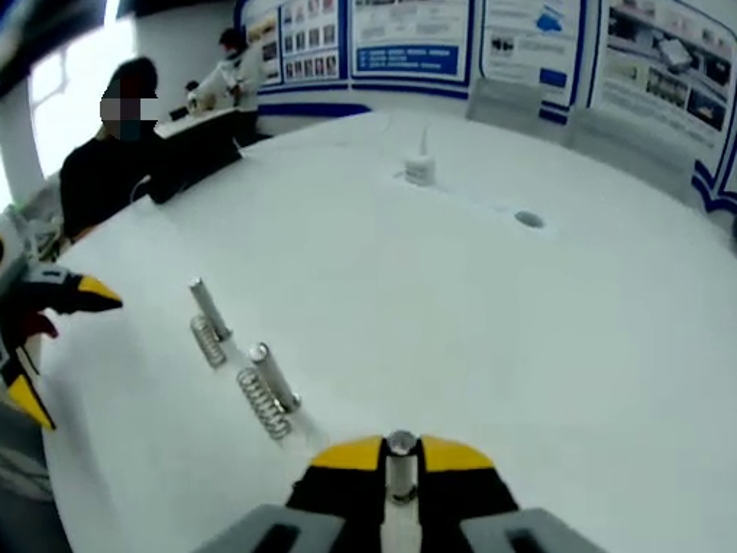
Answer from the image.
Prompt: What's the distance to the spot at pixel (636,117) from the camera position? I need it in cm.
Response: 107.5

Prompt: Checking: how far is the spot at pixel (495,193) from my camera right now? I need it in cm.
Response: 41.2

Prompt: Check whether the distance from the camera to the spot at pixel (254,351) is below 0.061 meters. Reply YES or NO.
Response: NO

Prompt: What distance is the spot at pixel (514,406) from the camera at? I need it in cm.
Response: 16.7

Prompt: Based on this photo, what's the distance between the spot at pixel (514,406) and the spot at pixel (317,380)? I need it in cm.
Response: 13.2

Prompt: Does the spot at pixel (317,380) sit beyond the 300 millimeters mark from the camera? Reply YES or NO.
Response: NO

